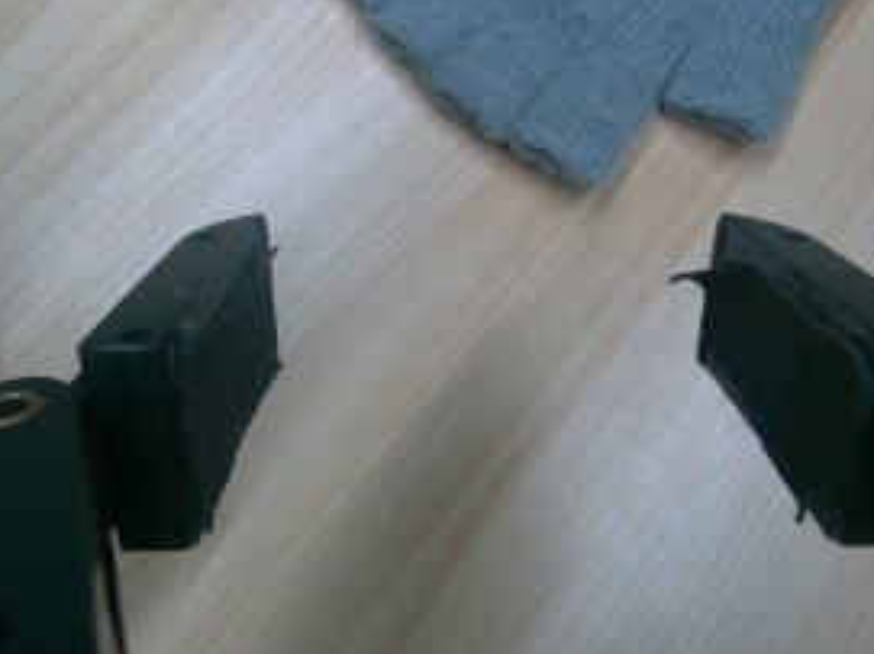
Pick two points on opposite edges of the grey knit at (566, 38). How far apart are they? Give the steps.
Real size ≈ 11.3 cm
Edges: (385, 38), (814, 38)
Apparent size = 814 - 385 = 429 px
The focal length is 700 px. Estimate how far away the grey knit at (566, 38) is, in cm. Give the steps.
Depth = focal length · real size / apparent size = 700 · 11.3 / 429 = 18.4 cm
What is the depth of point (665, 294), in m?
0.163
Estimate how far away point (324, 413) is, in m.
0.147
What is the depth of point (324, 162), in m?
0.167
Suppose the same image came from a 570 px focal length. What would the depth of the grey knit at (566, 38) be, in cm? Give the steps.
Depth = focal length · real size / apparent size = 570 · 11.3 / 429 = 15.0 cm
